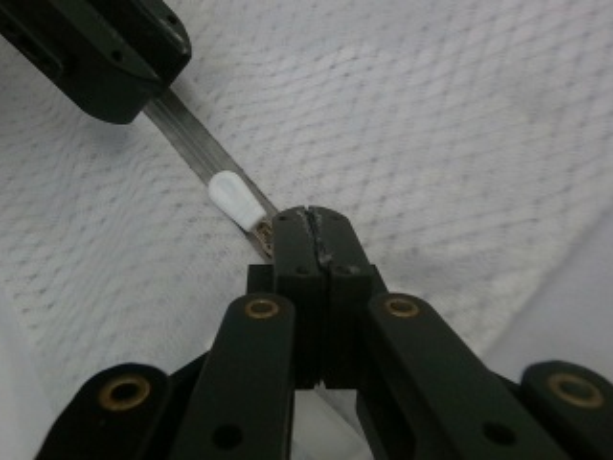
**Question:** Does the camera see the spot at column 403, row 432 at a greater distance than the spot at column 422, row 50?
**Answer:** no

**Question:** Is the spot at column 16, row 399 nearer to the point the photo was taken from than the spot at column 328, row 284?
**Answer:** no

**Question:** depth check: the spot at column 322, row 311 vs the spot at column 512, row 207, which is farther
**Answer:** the spot at column 512, row 207

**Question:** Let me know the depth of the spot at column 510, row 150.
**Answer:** 5in

